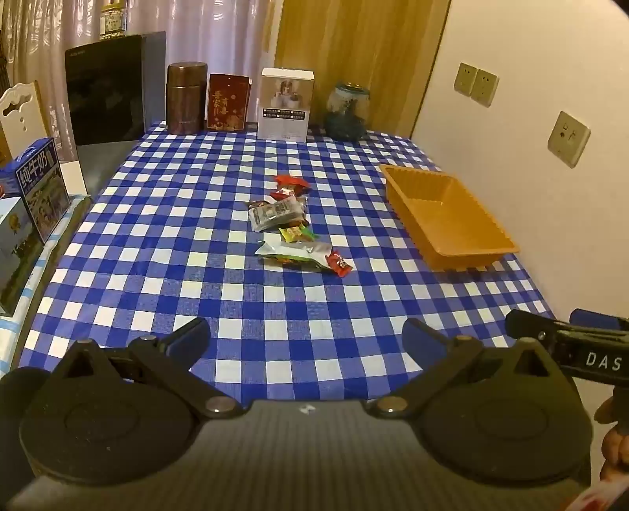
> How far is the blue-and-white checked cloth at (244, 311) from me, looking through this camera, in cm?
About 36 cm.
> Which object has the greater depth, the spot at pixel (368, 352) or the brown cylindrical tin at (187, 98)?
The brown cylindrical tin at (187, 98).
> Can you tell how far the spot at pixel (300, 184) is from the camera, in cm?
About 57 cm.
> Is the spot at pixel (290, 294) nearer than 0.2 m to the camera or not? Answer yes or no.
No.
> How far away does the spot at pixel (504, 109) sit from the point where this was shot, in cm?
About 53 cm.
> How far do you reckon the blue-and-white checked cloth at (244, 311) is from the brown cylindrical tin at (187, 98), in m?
About 0.60 m.
